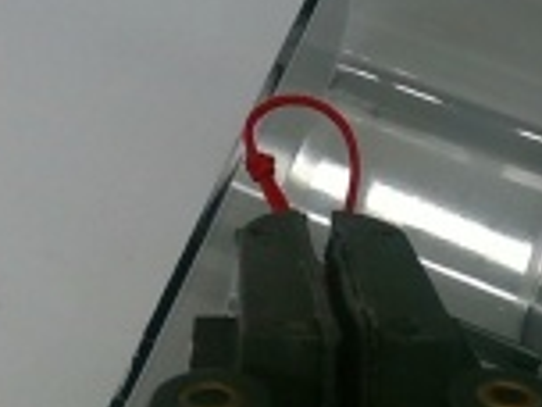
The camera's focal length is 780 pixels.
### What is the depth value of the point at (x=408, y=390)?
Looks like 7.5 centimeters.

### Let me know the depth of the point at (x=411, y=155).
It's roughly 17.3 centimeters from the lens.

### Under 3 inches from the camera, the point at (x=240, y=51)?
no

